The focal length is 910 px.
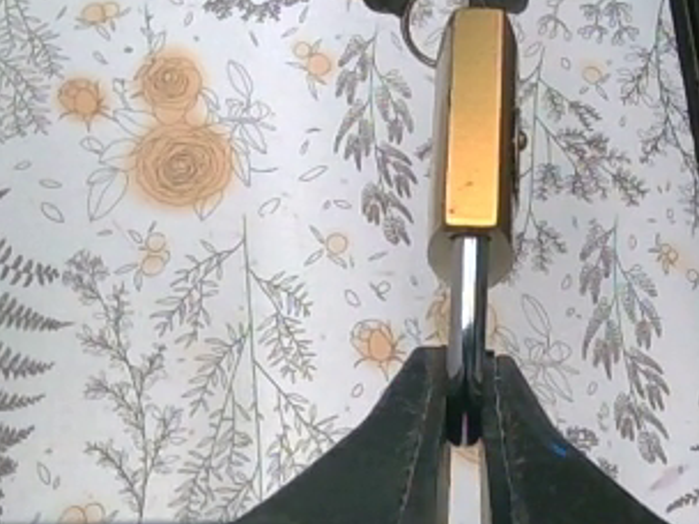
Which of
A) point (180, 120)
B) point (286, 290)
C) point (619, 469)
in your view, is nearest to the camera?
point (619, 469)

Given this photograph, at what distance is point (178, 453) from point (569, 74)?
0.800ft

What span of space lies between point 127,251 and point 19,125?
78 millimetres

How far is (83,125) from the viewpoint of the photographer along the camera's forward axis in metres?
0.415

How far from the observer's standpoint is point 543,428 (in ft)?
0.342

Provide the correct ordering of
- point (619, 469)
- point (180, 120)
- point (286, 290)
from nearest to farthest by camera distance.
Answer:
point (619, 469) → point (286, 290) → point (180, 120)

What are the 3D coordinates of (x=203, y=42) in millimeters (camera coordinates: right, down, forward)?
(-66, -101, 429)

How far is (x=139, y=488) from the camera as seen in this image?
0.361m

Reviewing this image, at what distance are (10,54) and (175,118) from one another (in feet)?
0.266

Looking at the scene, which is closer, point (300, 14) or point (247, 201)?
point (247, 201)

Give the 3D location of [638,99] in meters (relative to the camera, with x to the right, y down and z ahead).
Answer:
(0.138, -0.077, 0.416)

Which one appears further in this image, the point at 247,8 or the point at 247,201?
the point at 247,8

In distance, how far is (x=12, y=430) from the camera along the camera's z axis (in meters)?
0.370

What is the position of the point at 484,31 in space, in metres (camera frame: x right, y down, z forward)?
(0.019, -0.032, 0.122)

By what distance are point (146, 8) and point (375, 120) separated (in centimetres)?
12.1

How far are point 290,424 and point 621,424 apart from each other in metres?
0.136

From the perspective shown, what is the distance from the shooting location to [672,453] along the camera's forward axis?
35.9cm

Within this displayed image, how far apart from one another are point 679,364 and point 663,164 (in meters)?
0.095

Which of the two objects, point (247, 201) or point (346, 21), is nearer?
point (247, 201)

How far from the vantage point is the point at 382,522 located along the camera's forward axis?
0.080 metres

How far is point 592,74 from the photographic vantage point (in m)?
0.421

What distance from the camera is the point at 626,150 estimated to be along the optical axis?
16.03 inches

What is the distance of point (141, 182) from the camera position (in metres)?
0.405
